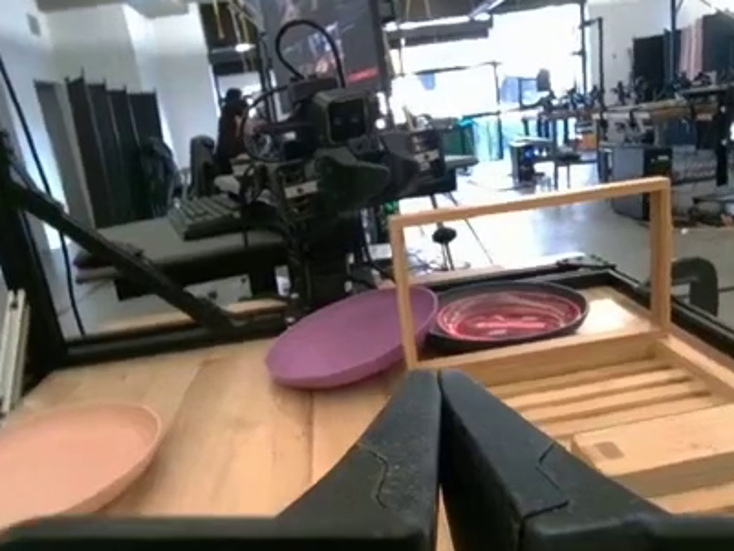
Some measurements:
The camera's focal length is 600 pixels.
Q: What is the depth value of point <88, 10>? I need it in cm.
A: It's about 418.7 centimeters away.
Q: How far is point <377, 77> from where the picture was taken? I need it in cm.
A: 103.7 centimeters, roughly.
Q: Camera-to-point <553, 97> range? I need it in cm.
A: Estimated at 496.0 centimeters.
Q: Out of point <88, 367> and point <165, 48>, which one is the farther away?
A: Point <165, 48> is deeper.
Q: Depth reading at point <520, 266>? I need it in cm.
A: That's 86.3 centimeters.
